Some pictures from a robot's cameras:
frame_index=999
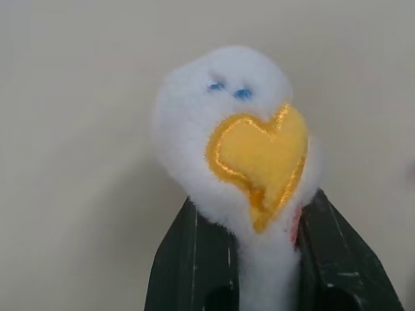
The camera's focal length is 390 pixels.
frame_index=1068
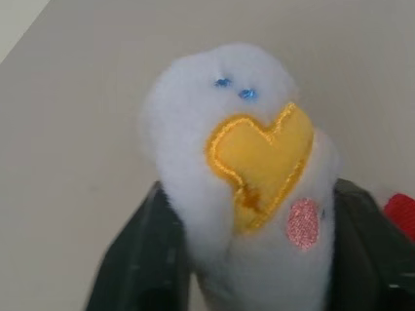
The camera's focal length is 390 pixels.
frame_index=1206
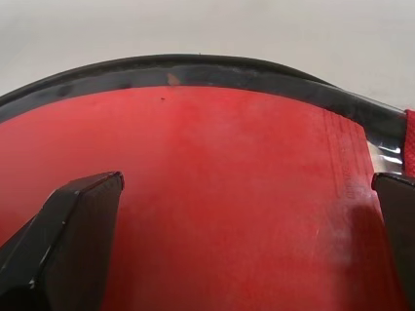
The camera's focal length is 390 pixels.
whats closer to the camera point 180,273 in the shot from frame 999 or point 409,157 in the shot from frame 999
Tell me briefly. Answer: Closer: point 180,273 in the shot from frame 999
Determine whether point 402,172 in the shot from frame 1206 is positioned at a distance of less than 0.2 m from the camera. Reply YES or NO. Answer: YES
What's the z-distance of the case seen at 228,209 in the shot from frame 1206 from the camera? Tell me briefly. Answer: Approximately 0.109 m.
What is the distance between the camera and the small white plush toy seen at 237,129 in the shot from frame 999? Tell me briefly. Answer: 0.076 m, roughly.
